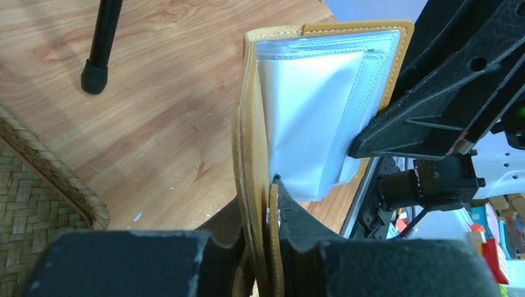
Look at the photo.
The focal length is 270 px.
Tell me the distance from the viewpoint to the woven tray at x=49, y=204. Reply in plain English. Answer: The z-distance from the camera to the woven tray is 188mm.
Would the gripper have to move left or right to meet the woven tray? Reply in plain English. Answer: In the photo, the woven tray is found to the left of the gripper.
